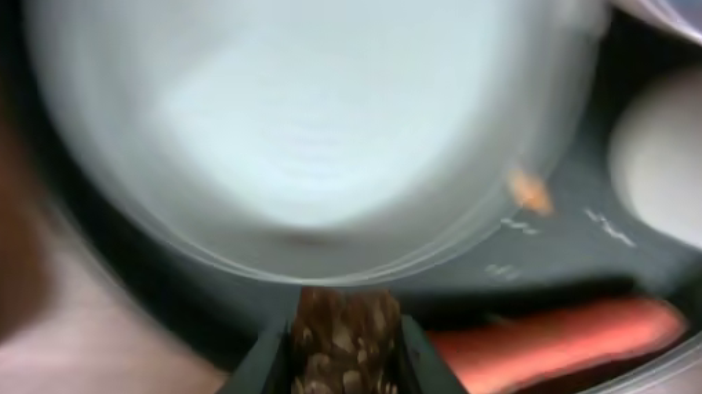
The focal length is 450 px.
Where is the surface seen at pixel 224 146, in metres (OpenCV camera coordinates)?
(-0.055, -0.022, 0.192)

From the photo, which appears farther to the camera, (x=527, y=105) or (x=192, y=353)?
(x=192, y=353)

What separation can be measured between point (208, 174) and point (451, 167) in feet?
0.347

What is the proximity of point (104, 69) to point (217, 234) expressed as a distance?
0.085 metres

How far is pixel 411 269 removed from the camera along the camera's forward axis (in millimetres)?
215

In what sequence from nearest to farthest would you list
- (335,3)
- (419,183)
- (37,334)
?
(335,3) → (419,183) → (37,334)

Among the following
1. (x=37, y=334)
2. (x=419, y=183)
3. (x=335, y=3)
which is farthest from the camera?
(x=37, y=334)

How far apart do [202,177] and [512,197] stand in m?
0.139

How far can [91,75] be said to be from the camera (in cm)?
18.3

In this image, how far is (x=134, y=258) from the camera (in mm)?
210

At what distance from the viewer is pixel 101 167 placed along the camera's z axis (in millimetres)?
196

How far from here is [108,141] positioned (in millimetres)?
192

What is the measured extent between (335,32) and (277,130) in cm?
4.7

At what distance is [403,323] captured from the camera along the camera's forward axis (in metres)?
0.089

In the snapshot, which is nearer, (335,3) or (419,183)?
(335,3)

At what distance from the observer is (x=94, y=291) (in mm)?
219

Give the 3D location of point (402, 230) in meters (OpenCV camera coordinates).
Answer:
(0.023, 0.015, 0.205)

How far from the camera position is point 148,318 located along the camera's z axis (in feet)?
0.734

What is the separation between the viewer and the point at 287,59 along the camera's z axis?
0.180 m

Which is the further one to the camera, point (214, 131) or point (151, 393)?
point (151, 393)

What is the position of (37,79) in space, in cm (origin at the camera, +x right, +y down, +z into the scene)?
(-13.1, -4.9, 18.3)

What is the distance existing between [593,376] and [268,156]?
0.626 ft

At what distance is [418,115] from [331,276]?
0.086m
